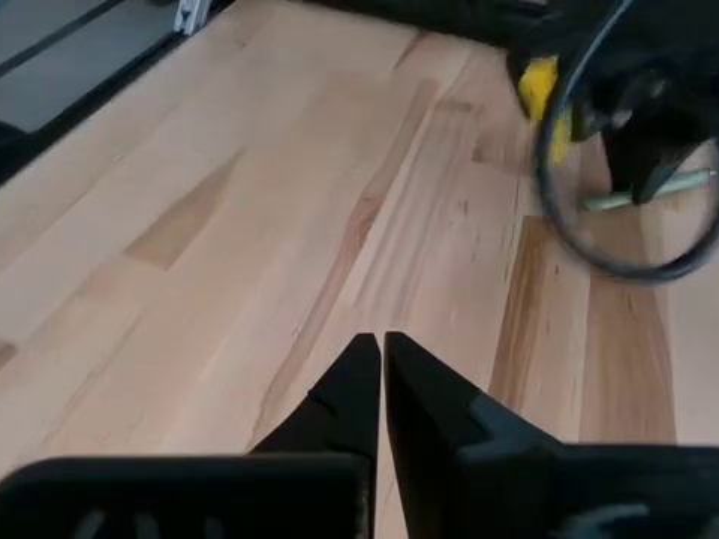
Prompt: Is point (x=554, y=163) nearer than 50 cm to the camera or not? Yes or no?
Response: yes

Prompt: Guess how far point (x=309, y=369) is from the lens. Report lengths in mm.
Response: roughly 237 mm

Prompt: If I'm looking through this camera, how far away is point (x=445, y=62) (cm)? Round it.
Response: roughly 44 cm

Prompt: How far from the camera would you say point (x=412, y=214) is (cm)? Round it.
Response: roughly 31 cm

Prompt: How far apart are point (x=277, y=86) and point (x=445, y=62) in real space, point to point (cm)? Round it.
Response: roughly 15 cm

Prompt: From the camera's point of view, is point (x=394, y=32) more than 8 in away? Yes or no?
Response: yes

